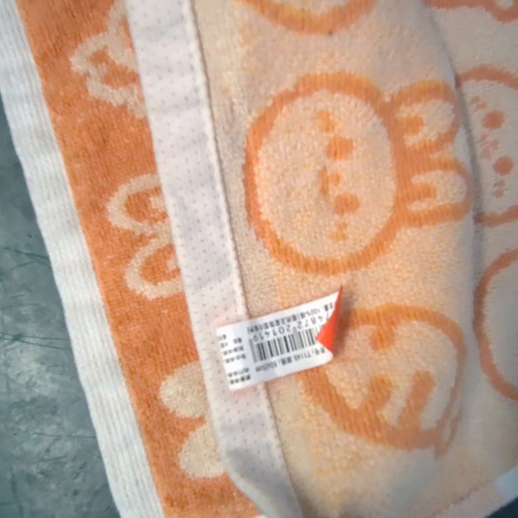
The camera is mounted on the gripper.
If the orange rabbit towel near 504,205 were knocked straight sideways toward the closer of the photo's left and right edges, which edge would it head for, left or right?
right
If you cut the picture in two and binned the half without the part of the orange rabbit towel near 504,205, which half, left or right, did you bin?
left
